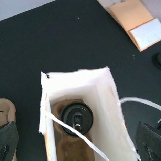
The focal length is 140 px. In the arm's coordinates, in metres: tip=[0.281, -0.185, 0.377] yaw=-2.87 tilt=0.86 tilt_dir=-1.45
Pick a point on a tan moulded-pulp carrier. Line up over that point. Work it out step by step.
Tan moulded-pulp carrier: pixel (70, 151)
Where the gripper would land: (56, 138)
Gap right in the image ≈ 0.045 m
Gap up in the image ≈ -0.039 m
Image right, in the arm's axes = (cos(yaw), sin(yaw)) = (cos(-2.87), sin(-2.87)) = (-0.963, -0.268)
Image up, in the arm's axes = (-sin(yaw), cos(yaw)) = (0.268, -0.963)
Move = gap right × image right + gap up × image up = 0.045 × (-0.963, -0.268) + (-0.039) × (0.268, -0.963) = (-0.054, 0.025) m
Target = tip + move = (0.281, -0.185) + (-0.054, 0.025) = (0.227, -0.160) m
Distance to move = √((-0.054)² + 0.025²) = 0.060 m
Lined up to begin with (within 0.02 m)? 0.060 ≥ 0.02, so no
